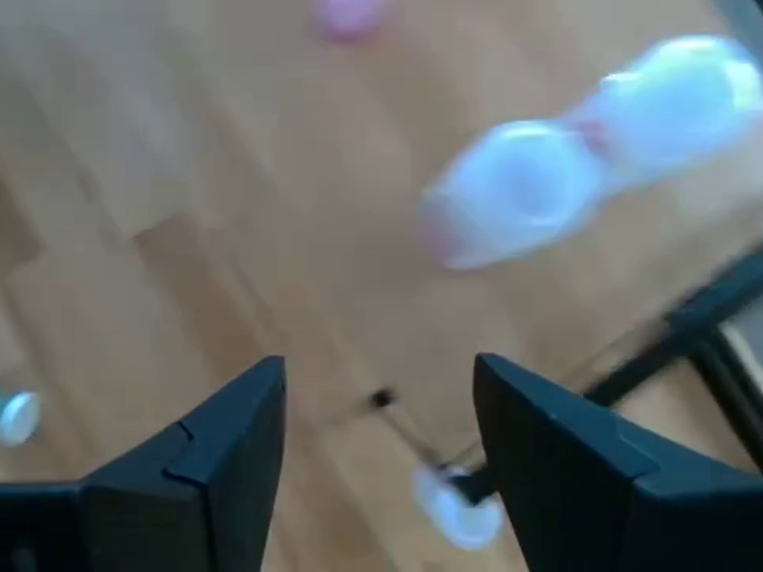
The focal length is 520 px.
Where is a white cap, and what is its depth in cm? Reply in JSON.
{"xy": [19, 415], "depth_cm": 28.7}
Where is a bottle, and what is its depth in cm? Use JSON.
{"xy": [684, 118], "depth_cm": 14.5}
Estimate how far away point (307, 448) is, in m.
0.324
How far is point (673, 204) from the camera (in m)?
0.367
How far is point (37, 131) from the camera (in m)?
0.316
